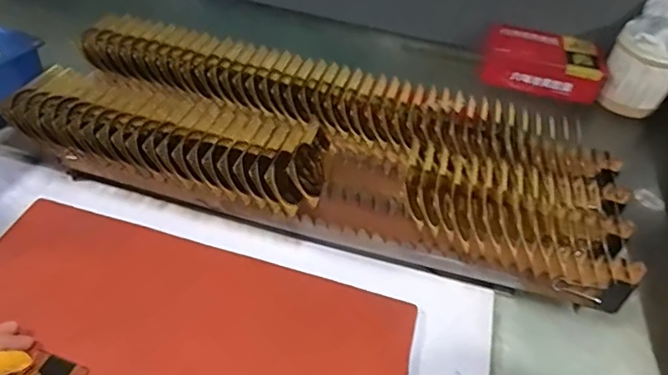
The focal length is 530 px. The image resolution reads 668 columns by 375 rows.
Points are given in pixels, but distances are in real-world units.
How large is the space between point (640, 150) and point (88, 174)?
31.50 inches

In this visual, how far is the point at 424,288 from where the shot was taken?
0.523 metres

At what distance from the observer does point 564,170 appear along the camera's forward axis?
536 mm

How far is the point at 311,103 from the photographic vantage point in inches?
21.68

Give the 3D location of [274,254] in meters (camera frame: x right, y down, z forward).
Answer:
(-0.060, 0.068, 0.531)

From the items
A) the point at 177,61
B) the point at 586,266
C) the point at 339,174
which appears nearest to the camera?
the point at 586,266

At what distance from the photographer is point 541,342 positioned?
502 millimetres

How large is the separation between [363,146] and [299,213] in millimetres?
122

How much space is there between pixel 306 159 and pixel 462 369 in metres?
0.272

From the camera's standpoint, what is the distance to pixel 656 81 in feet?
2.518

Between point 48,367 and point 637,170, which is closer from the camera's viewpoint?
point 48,367

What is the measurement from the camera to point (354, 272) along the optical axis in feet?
1.736

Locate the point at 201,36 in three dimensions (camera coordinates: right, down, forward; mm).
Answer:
(-159, -181, 638)

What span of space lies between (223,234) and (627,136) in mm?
670

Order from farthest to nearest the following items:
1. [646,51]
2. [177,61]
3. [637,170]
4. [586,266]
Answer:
[637,170] > [646,51] > [177,61] > [586,266]

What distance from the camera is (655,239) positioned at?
0.773 metres

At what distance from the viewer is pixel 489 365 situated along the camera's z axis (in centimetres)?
47.1

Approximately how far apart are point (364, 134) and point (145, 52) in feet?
0.894

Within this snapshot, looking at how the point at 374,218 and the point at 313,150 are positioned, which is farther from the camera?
the point at 313,150

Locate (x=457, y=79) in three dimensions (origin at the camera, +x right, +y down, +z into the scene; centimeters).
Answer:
(21.4, -18.7, 92.5)

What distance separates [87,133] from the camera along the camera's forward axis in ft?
1.596

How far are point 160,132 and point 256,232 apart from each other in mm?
139

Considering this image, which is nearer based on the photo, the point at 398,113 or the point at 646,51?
the point at 398,113
